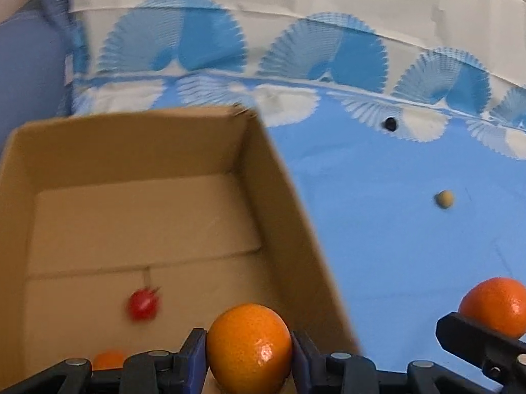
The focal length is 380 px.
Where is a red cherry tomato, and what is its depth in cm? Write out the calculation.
Pixel: (143, 302)
Opposite edges: (127, 304), (159, 304)
Size in pixels = 159 − 127 = 32 px
Physical size ≈ 3.0 cm
Depth = focal length × physical size ÷ size in pixels = 380 × 3.0 ÷ 32 = 35.6 cm
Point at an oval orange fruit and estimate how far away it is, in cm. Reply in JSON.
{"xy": [248, 339], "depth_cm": 13.1}
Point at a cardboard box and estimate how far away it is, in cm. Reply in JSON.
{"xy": [183, 199], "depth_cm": 45.2}
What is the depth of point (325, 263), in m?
0.295
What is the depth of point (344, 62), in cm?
66.9
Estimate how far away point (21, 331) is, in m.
0.312
